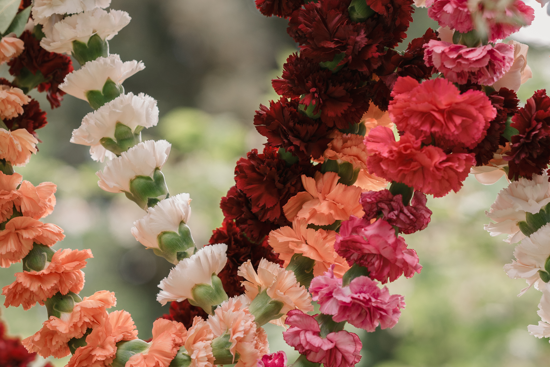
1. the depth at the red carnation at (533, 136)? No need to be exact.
The distance between the lens and the red carnation at (533, 136) is 632 mm.
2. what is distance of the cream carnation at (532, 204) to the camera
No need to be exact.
The cream carnation at (532, 204) lies at roughly 649 mm from the camera.
